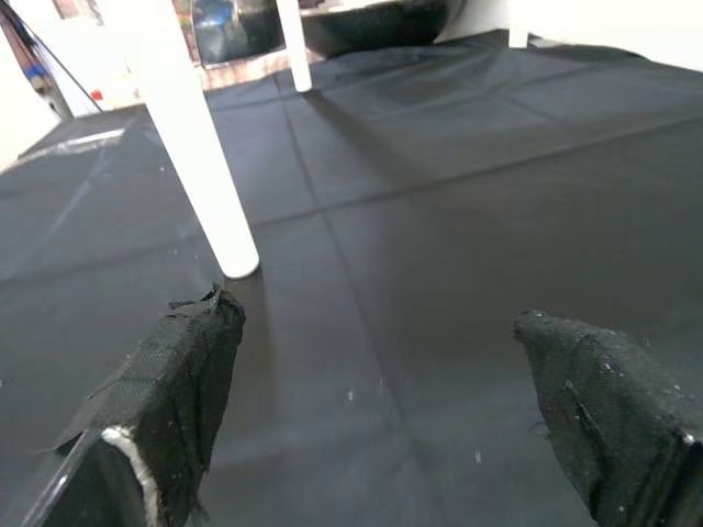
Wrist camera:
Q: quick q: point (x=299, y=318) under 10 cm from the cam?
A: no
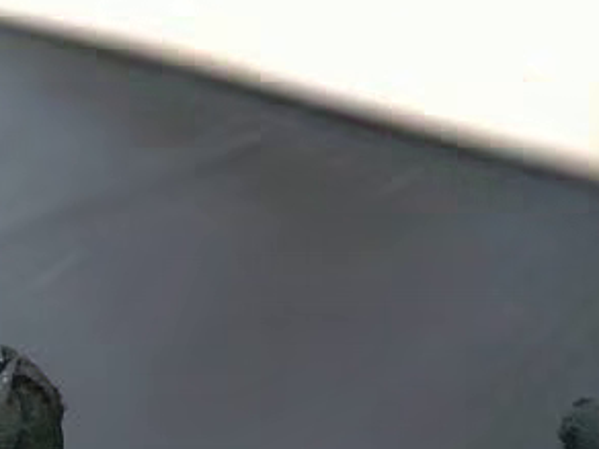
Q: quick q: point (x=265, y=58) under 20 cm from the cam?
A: no
